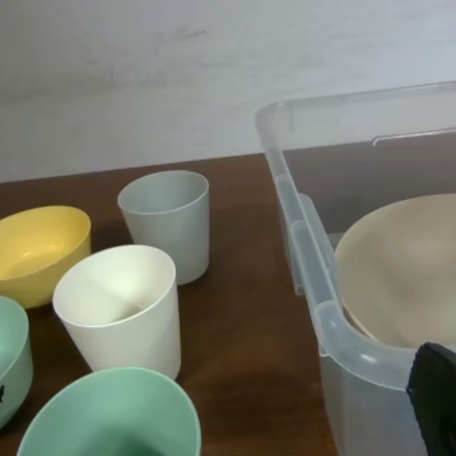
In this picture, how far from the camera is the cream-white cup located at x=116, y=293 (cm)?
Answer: approximately 30.9 centimeters
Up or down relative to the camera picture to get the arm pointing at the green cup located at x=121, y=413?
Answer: down
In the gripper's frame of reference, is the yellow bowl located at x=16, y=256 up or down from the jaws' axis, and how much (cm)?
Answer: 16.1 centimeters down
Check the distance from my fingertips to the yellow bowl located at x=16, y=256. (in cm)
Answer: approximately 40.0 centimeters
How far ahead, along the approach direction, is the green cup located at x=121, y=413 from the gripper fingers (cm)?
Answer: approximately 7.9 centimeters
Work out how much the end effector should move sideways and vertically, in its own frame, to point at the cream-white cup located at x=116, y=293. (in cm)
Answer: 6.5 centimeters to the left / 11.3 centimeters down
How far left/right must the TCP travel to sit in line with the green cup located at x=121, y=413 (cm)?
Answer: 4.2 centimeters to the left
